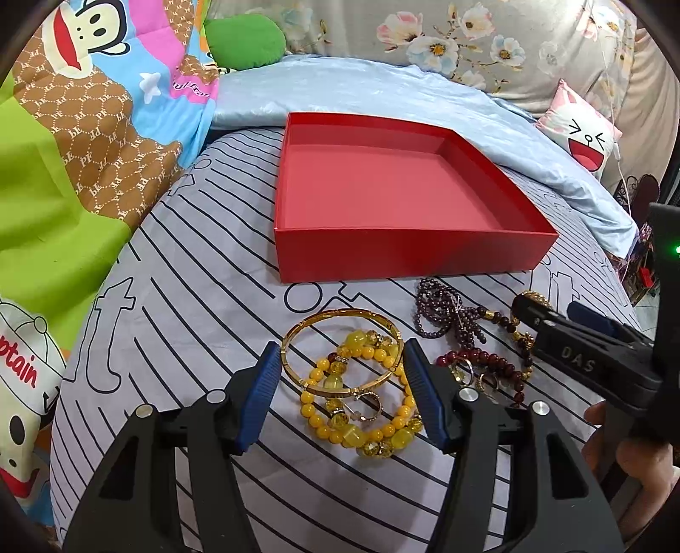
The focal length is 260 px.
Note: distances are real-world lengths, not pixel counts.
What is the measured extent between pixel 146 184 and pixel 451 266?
0.320 meters

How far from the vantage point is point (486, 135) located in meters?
0.384

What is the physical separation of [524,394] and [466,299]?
0.290 ft

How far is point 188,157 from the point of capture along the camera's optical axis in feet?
0.972

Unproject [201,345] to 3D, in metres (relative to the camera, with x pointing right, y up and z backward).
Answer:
(-0.086, -0.043, -0.141)

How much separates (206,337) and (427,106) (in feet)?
1.857

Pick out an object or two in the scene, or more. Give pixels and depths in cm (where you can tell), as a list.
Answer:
- purple bead string (438,311)
- open red box (404,251): 16.4 cm
- smooth gold bangle (342,312)
- green cushion (242,43)
- light blue quilt (383,94): 45.5 cm
- dark red bead bracelet (489,362)

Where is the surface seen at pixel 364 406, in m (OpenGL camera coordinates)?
(0.014, -0.072, -0.133)

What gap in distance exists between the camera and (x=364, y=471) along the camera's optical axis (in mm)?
109

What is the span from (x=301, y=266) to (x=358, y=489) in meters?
0.136

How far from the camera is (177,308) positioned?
15.4 cm

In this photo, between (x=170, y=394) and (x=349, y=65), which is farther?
(x=349, y=65)

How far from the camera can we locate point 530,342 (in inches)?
6.26

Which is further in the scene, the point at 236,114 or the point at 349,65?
the point at 349,65

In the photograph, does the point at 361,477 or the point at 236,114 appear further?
the point at 236,114

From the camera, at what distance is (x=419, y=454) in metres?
0.116

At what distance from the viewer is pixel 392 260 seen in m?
0.170

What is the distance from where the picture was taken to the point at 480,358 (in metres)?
0.147
